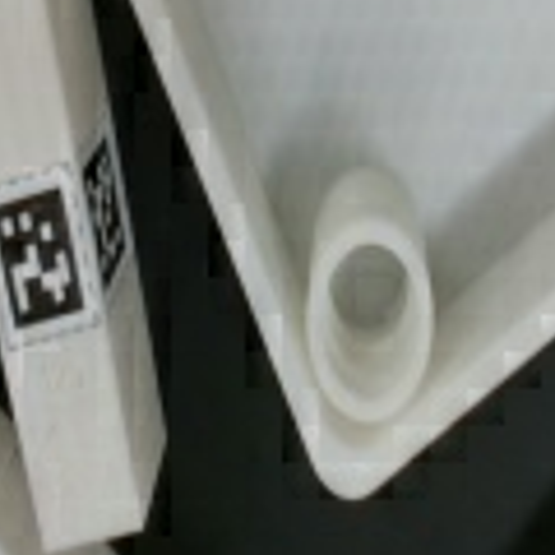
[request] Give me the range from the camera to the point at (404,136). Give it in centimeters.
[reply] 20.7 cm or so.
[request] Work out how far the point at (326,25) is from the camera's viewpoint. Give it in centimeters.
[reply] Around 20.2 cm.
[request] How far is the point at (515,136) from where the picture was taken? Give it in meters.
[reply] It's 0.204 m away.
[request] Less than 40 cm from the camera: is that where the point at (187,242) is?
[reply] yes
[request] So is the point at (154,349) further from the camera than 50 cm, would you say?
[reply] no
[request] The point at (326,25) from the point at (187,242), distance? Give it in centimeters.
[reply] The distance is about 5.6 cm.
